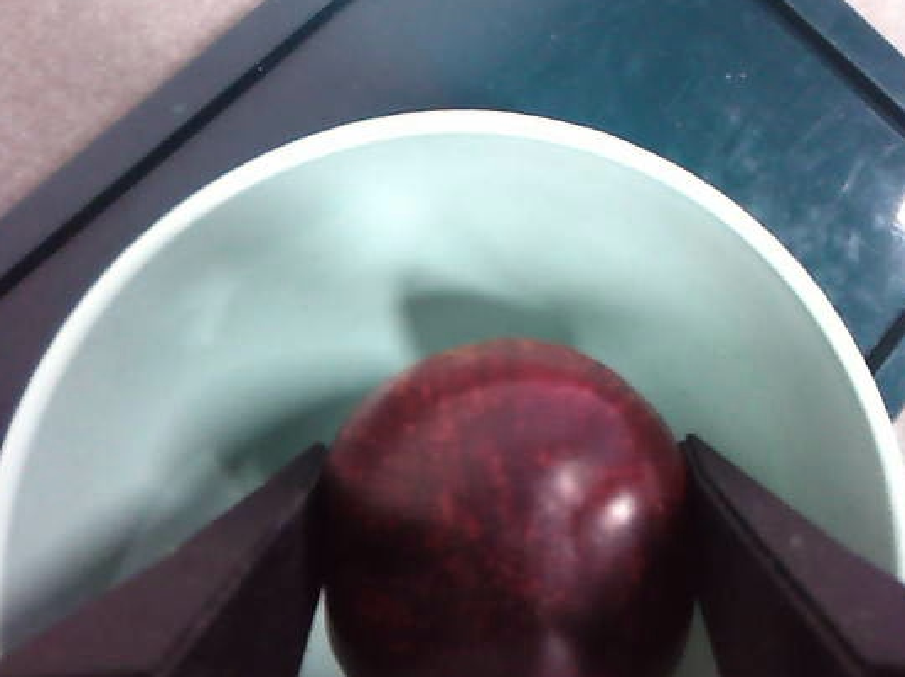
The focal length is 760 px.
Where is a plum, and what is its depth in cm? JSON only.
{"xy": [506, 521], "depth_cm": 9.1}
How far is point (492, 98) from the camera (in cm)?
17.7
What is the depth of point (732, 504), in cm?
9.7
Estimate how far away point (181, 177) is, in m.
0.163
